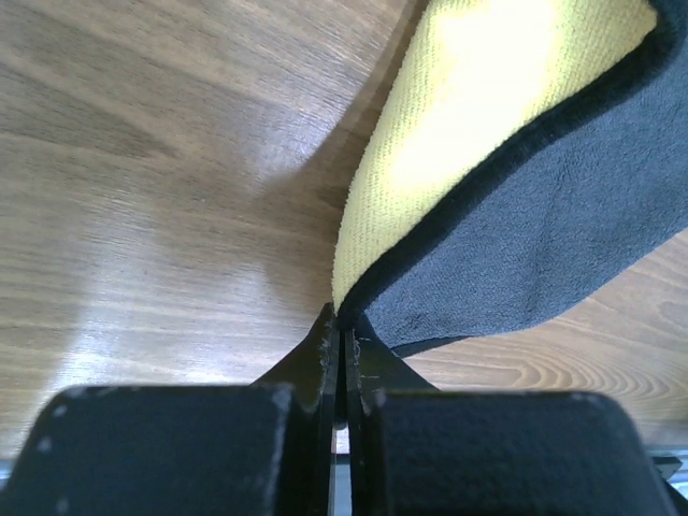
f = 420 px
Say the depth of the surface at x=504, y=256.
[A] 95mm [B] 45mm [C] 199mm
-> [C]
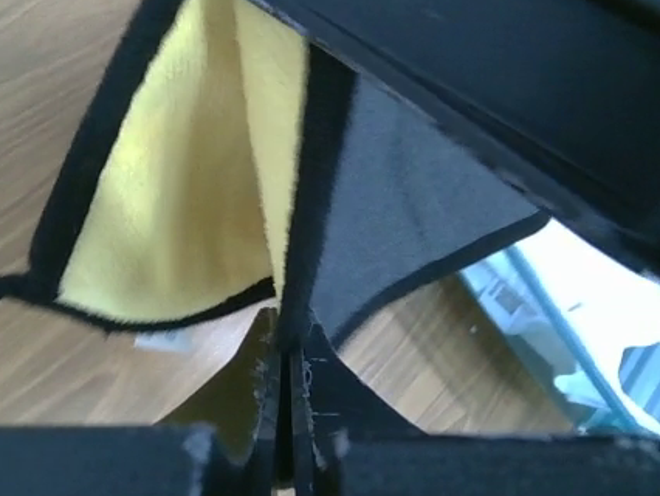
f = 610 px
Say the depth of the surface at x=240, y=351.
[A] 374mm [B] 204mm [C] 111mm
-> [C]
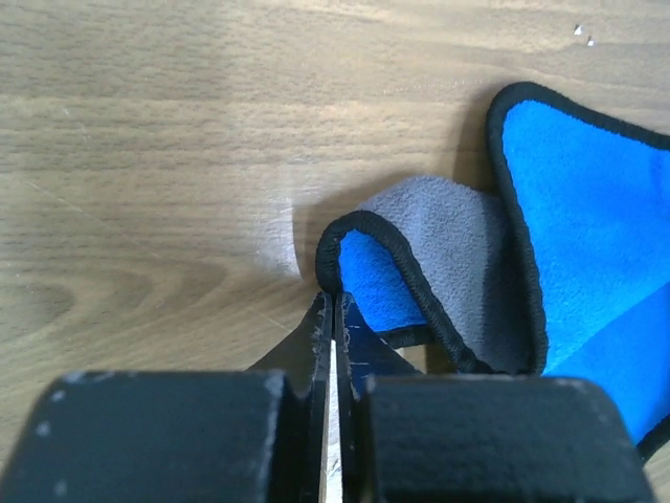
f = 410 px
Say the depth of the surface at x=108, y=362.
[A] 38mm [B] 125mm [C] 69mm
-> [B]
